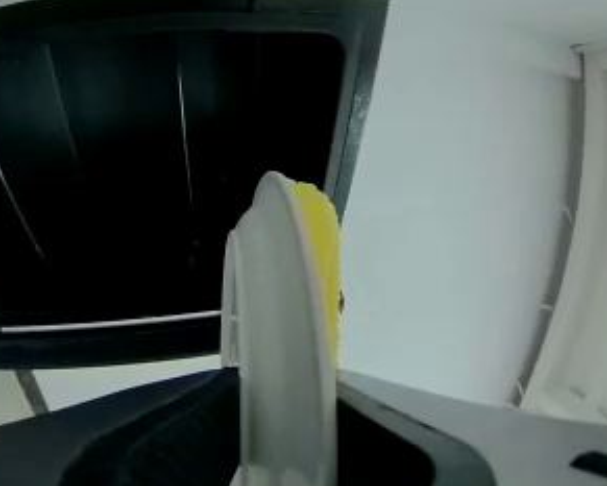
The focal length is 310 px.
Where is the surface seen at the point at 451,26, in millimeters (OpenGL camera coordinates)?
(584, 808, -987)

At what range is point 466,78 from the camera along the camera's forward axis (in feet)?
3.560

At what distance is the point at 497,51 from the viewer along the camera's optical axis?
1.086 m

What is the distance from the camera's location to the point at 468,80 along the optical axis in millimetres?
1090

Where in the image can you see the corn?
[320, 253]

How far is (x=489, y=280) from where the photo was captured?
1518mm

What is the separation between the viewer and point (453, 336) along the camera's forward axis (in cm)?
156.9

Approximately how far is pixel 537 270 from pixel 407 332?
0.936m

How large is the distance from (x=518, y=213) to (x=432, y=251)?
0.569m

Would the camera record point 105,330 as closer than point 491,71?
Yes

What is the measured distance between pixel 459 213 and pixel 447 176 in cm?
19.2

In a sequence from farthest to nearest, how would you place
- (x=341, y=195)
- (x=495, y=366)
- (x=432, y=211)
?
(x=495, y=366) > (x=432, y=211) > (x=341, y=195)

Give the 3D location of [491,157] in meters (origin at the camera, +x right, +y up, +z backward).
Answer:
(0.833, 0.359, -1.259)

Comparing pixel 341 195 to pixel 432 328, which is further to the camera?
pixel 432 328

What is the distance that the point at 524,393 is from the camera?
199.2 centimetres

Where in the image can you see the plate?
(280, 386)

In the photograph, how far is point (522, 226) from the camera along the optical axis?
4.850ft

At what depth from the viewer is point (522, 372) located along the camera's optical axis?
6.622 ft

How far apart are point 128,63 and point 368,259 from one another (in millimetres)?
1030
